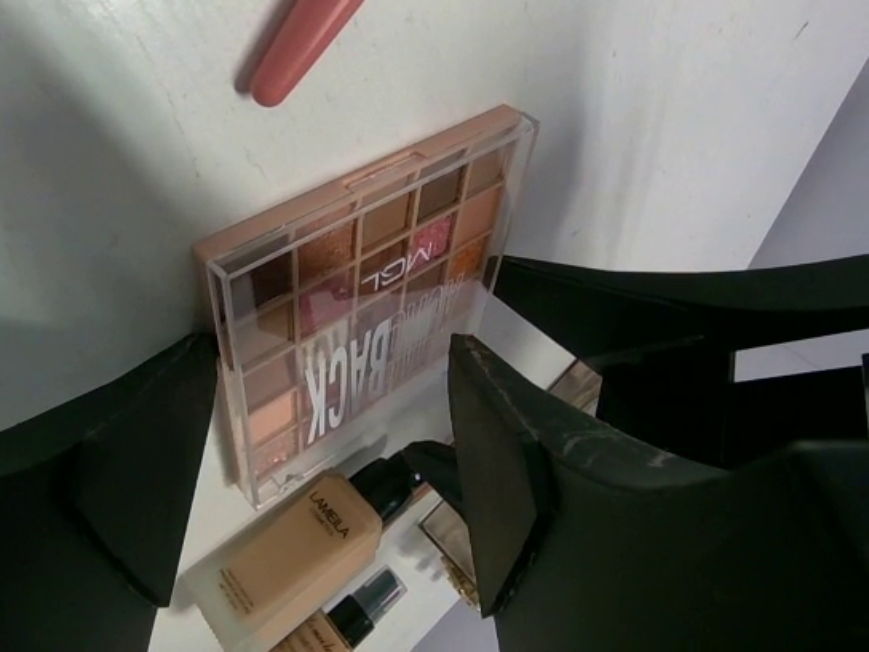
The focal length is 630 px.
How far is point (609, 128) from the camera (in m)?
0.232
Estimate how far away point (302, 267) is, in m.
0.146
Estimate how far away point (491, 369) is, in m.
0.114
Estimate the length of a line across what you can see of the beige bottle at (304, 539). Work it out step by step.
True size ≈ 3.7 cm
Opposite edges: (283, 509), (339, 588)
Size in pixels = √((339 − 283)² + (588 − 509)²) = 97 px
